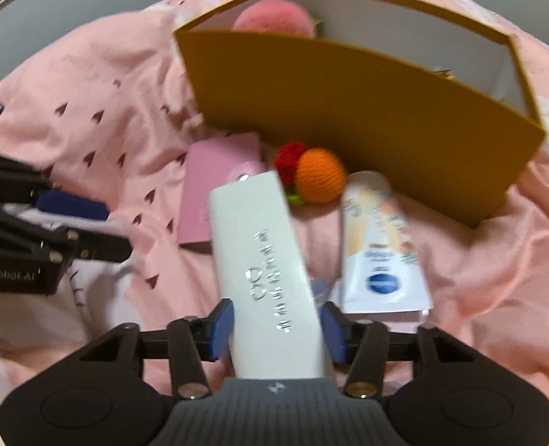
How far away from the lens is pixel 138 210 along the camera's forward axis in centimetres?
25.1

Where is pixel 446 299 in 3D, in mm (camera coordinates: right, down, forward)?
(117, 51, 165)

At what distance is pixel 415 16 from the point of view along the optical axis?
25.2cm

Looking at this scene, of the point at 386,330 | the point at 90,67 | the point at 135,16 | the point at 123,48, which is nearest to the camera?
the point at 386,330

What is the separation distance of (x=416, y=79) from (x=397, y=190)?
0.108 meters

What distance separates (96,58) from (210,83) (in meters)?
0.133

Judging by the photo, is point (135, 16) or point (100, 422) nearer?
point (100, 422)

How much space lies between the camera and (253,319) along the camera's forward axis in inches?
5.23

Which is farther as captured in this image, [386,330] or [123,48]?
[123,48]

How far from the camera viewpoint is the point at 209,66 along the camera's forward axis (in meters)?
0.229

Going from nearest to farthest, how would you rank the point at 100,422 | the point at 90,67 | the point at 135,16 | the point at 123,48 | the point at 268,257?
the point at 100,422 < the point at 268,257 < the point at 90,67 < the point at 123,48 < the point at 135,16

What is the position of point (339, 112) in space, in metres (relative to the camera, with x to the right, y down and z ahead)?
(0.050, -0.086, 0.208)

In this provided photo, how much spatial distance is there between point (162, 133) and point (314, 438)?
286mm

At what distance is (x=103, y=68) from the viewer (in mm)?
226

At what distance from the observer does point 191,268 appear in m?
0.215

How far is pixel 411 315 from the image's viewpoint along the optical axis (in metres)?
0.151

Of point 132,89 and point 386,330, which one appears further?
point 132,89

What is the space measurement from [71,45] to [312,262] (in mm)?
339

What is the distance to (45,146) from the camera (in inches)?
7.07

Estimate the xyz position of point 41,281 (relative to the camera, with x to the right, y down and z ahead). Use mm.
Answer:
(-104, 24, 94)

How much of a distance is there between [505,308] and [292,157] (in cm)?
18.2

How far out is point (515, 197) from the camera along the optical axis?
16.5 cm

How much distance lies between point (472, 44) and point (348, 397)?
0.389 m
